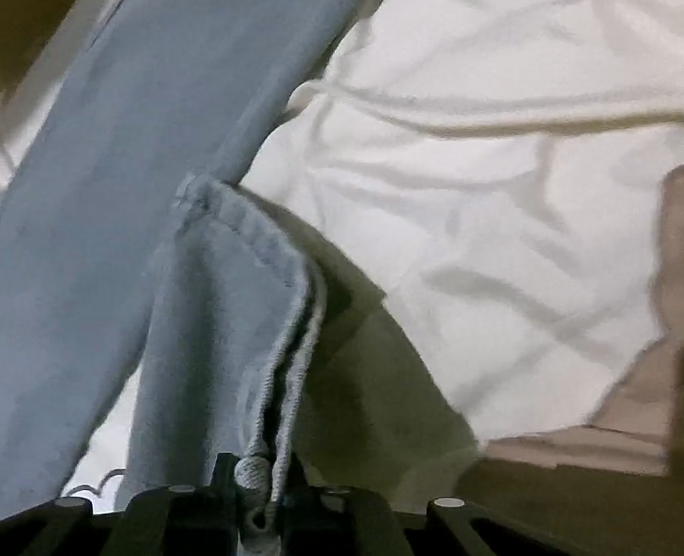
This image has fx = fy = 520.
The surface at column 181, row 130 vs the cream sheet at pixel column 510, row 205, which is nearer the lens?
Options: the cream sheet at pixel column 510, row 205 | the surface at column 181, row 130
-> the cream sheet at pixel column 510, row 205
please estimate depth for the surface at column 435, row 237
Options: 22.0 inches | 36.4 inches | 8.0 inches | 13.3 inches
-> 8.0 inches
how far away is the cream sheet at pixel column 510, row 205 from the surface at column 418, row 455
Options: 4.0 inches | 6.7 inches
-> 4.0 inches
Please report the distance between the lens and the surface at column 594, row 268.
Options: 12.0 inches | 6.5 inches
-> 6.5 inches
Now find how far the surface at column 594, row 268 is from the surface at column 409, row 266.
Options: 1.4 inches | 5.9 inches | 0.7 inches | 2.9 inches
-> 2.9 inches
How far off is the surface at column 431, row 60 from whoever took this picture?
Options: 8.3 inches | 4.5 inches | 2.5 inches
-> 8.3 inches
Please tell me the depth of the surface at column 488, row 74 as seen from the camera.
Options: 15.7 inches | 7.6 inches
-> 7.6 inches
